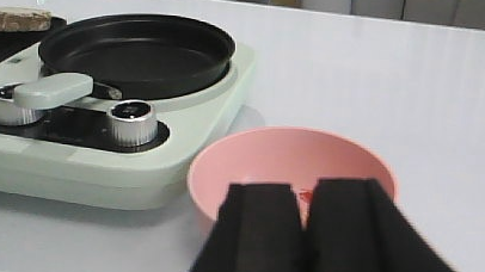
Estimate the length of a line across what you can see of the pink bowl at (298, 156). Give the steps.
Real size: about 13.1 cm
Edge pixels: (187, 185), (382, 161)
Apparent size = sqrt((382 - 187)^2 + (185 - 161)^2) = 196 px
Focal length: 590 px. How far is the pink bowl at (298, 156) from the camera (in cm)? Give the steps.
Distance from the camera = focal length * real size / apparent size = 590 * 13.1 / 196 = 39.4 cm
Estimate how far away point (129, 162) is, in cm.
37.3
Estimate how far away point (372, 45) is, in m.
0.784
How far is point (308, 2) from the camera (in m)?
1.275
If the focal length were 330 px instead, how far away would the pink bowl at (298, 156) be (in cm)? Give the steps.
Distance from the camera = focal length * real size / apparent size = 330 * 13.1 / 196 = 22.1 cm
